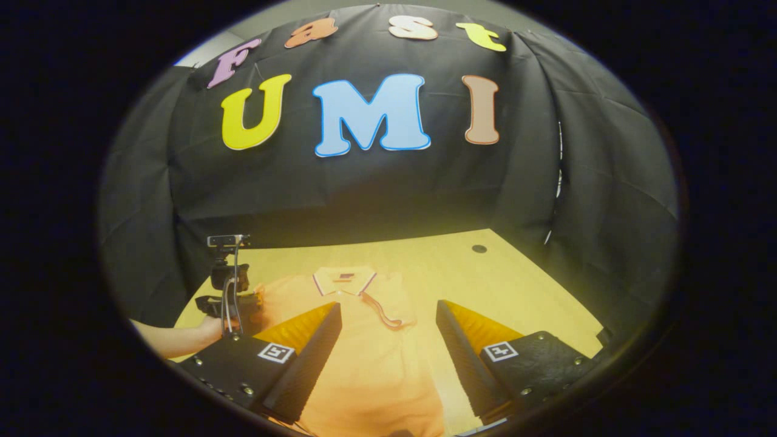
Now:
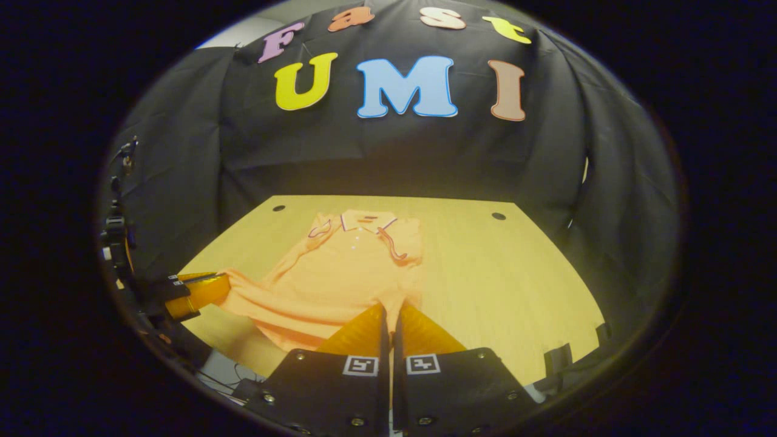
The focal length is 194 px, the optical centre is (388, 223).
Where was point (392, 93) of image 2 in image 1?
[355, 124]
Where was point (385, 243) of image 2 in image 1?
[371, 306]
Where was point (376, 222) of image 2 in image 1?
[355, 281]
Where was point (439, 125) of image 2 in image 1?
[410, 159]
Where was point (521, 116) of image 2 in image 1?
[495, 138]
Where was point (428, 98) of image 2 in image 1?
[396, 127]
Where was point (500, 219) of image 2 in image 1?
[482, 251]
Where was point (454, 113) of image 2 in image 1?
[427, 144]
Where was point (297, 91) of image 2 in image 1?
[245, 125]
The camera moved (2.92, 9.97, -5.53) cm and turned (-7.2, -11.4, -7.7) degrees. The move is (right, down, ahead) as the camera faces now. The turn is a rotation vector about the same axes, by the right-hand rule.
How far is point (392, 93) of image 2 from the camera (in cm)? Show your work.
Same point in image 1: (355, 124)
Lens distortion: too large to triangulate
Estimated depth ≈ 50.0 cm
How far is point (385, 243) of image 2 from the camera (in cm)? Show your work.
Same point in image 1: (371, 306)
Lens distortion: too large to triangulate
Estimated depth ≈ 45.3 cm
